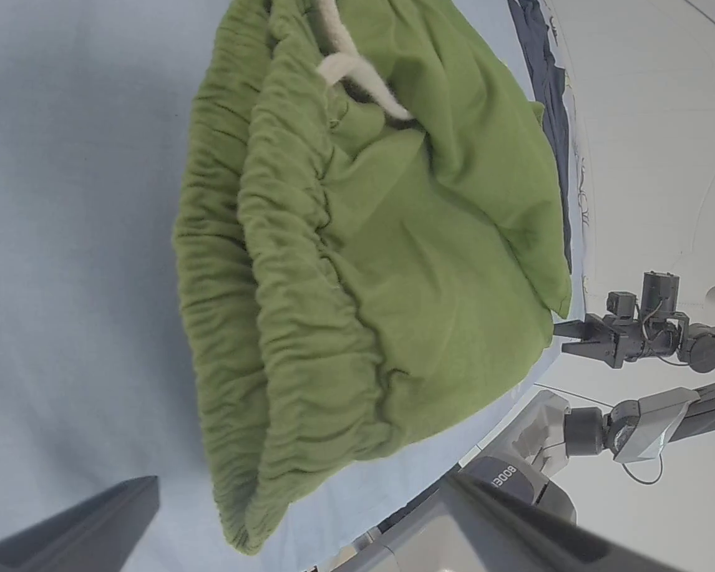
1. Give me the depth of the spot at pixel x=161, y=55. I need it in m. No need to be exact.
Roughly 0.08 m from the viewpoint.
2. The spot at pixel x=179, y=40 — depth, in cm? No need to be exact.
Estimated at 9 cm.
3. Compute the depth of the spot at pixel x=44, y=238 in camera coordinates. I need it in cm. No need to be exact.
It's 6 cm away.
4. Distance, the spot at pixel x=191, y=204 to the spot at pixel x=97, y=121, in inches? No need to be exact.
Best guess: 2 in.
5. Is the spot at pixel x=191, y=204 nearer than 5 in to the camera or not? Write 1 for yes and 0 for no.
1
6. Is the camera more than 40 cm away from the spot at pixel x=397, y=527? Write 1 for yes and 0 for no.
0
